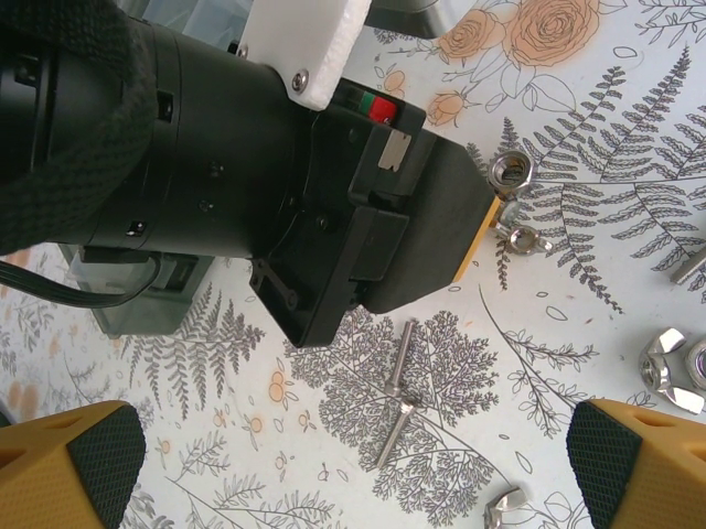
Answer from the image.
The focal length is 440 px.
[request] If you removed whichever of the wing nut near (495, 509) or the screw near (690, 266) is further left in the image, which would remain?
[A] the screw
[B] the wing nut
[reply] [A] the screw
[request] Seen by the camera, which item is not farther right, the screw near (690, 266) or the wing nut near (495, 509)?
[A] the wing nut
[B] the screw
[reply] [A] the wing nut
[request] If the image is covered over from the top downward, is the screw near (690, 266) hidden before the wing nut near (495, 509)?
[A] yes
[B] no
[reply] [A] yes
